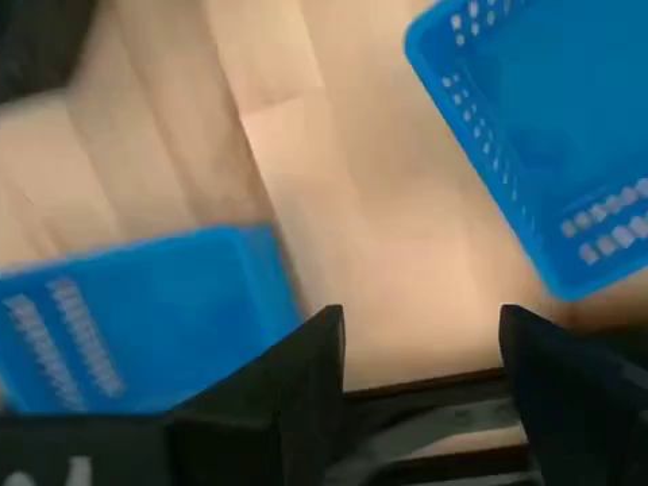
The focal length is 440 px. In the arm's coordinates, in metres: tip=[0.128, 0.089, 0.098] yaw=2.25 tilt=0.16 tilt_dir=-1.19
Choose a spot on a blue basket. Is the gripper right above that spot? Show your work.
Blue basket: at (631, 107)
Spot straight below the gripper: (445, 213)
Gap right in the image ≈ 0.079 m
Gap up in the image ≈ 0.050 m
Image right, in the arm's axes = (cos(yaw), sin(yaw)) = (cos(2.25), sin(2.25)) = (-0.628, 0.778)
Image up, in the arm's axes = (-sin(yaw), cos(yaw)) = (-0.778, -0.628)
Move = gap right × image right + gap up × image up = 0.079 × (-0.628, 0.778) + 0.050 × (-0.778, -0.628) = (-0.089, 0.030) m
New position = tip + move = (0.128, 0.089) + (-0.089, 0.030) = (0.039, 0.119) m
Distance to move = √((-0.089)² + 0.030²) = 0.094 m
Lined up (within 0.02 m)? 0.094 ≥ 0.02, so no
